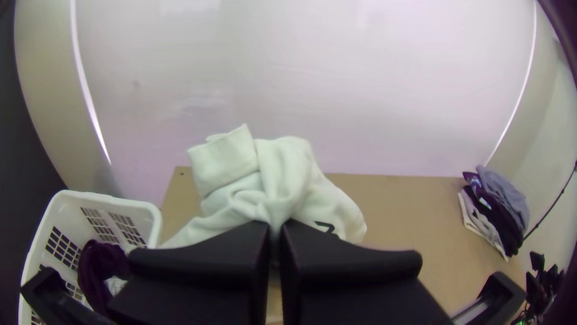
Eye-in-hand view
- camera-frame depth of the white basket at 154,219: 14.3 inches
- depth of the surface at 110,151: 23.3 inches
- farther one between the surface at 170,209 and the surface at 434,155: the surface at 434,155
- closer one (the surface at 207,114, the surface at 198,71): the surface at 198,71
